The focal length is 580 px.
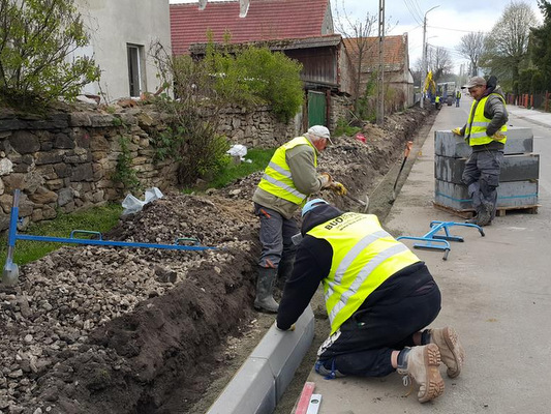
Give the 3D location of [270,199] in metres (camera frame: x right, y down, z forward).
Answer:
(-0.05, -0.08, 5.67)

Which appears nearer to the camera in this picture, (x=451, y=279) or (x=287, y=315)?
(x=287, y=315)

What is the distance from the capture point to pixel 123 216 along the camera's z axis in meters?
6.91

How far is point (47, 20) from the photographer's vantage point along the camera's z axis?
6.64m

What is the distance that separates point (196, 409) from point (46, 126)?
13.4 feet

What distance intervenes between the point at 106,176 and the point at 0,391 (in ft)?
15.3

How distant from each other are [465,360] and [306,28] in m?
26.5

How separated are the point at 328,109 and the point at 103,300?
54.1ft

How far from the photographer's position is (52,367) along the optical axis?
3775 mm

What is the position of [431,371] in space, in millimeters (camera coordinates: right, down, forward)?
(959, 1007, 3507)

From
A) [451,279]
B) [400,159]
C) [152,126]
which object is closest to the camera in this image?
[451,279]

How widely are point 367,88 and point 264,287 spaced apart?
20888 mm

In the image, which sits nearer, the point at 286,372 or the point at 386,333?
the point at 386,333

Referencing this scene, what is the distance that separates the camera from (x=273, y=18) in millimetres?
29598

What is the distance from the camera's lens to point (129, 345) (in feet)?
13.5

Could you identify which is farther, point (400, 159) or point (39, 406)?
point (400, 159)

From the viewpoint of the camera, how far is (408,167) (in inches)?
664

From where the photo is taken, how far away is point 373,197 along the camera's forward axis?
11.9m

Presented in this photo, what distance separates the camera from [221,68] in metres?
11.5

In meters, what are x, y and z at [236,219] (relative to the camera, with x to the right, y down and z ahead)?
(-0.50, 0.17, 7.40)

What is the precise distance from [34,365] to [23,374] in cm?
8

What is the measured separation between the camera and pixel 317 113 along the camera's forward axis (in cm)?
1909

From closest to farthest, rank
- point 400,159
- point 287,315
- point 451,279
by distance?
point 287,315
point 451,279
point 400,159
